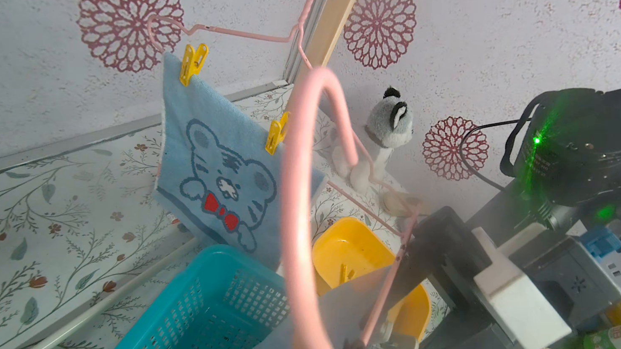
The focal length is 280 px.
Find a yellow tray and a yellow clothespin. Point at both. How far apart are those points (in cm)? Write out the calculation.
Yellow tray: pixel (350, 246), depth ~ 62.2 cm
Yellow clothespin: pixel (193, 58), depth ~ 33.3 cm
Difference across the image ~ 31.8 cm
Depth difference = 62.2 - 33.3 = 28.9 cm
Straight-line distance = sqrt(difference across the image**2 + depth difference**2) = sqrt(31.8**2 + 28.9**2) = 43.0 cm
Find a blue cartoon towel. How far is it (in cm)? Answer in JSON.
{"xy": [218, 183], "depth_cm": 42.6}
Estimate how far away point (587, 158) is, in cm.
17.9
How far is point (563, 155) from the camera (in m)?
0.19
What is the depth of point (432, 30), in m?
0.68
